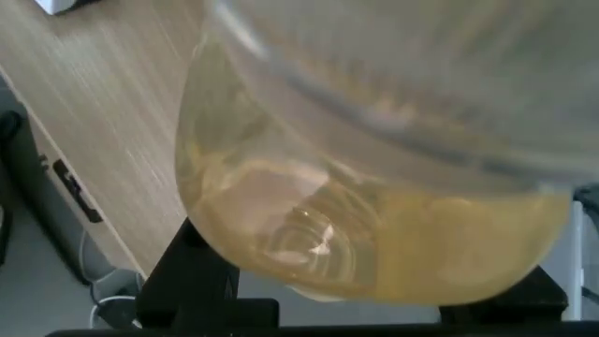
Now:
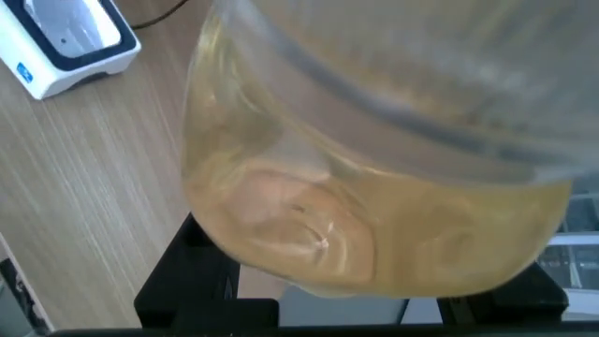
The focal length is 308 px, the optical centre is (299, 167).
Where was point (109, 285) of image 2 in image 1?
[132, 171]
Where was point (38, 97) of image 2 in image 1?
[50, 12]
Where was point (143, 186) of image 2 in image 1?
[153, 92]
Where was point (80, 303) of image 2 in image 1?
[110, 183]
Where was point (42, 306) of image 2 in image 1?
[80, 181]
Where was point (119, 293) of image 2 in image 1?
[142, 179]
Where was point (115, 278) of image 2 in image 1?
[137, 166]
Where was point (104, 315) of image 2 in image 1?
[131, 194]
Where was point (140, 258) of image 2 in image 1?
[158, 152]
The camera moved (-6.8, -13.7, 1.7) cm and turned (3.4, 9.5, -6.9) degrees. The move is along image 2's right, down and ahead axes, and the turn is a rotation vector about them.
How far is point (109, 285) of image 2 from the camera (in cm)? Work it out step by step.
Match in image 1: (132, 171)
Lens distortion: small
With the camera's turn undone = (132, 171) rotated by (-3.4, -9.5, 6.9) degrees = (58, 165)
Parallax in y = 165 - 285 = -120 px
Pixels from centre = 165 - 167 = -2 px
Depth = (focal length * move down - pixels from centre * move ahead) / parallax = (308 * (-13.7) - (-2) * 1.7) / (-120) = (-4219.6 - (-3.4)) / (-120) = -4216.2 / (-120) = 35.1 cm
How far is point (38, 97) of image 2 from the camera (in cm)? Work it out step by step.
Match in image 1: (50, 12)
Lens distortion: small
With the camera's turn undone = (50, 12) rotated by (-3.4, -9.5, 6.9) degrees = (-13, -24)
Parallax in y = -24 - 97 = -121 px
Pixels from centre = -24 - 167 = -191 px
Depth = (focal length * move down - pixels from centre * move ahead) / parallax = (308 * (-13.7) - (-191) * 1.7) / (-121) = (-4219.6 - (-324.7)) / (-121) = -3894.9 / (-121) = 32.2 cm
